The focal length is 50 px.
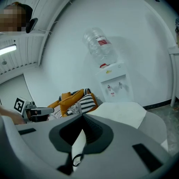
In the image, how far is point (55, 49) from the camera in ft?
3.714

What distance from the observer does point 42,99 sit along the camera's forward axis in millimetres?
1995

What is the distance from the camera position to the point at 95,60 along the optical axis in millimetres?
554

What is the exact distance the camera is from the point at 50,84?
2.115m

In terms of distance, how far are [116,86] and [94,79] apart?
492mm

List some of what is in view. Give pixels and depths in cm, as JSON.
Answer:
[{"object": "white seat", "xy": [121, 109], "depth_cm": 41.4}]

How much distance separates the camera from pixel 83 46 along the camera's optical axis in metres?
0.768

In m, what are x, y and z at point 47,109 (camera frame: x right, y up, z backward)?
(-0.184, -0.094, -0.187)

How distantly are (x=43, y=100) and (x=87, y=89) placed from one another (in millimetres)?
2469

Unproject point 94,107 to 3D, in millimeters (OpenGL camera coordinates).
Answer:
(100, -316, -920)

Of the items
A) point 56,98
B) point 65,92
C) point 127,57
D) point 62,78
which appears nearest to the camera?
point 127,57

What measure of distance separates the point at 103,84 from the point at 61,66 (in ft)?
4.183

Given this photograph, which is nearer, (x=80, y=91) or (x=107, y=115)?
(x=107, y=115)

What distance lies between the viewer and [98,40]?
0.404m

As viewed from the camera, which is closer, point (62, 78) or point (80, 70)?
point (80, 70)

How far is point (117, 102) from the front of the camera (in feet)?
1.519

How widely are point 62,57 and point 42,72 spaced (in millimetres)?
2225

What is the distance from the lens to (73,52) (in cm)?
90.6
